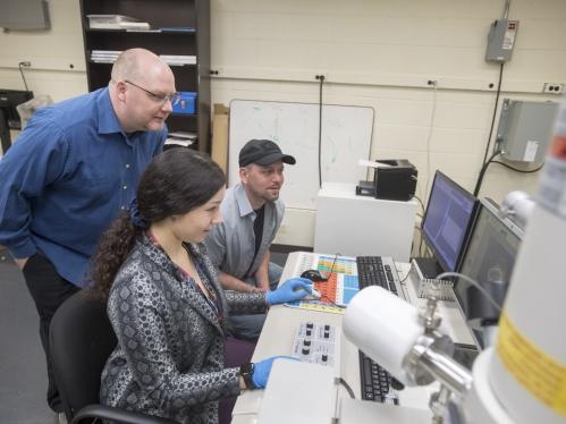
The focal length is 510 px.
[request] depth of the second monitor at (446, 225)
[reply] 1.84 m
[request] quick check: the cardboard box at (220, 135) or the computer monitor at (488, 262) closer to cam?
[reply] the computer monitor
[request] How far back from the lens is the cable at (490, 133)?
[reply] 3.21 m
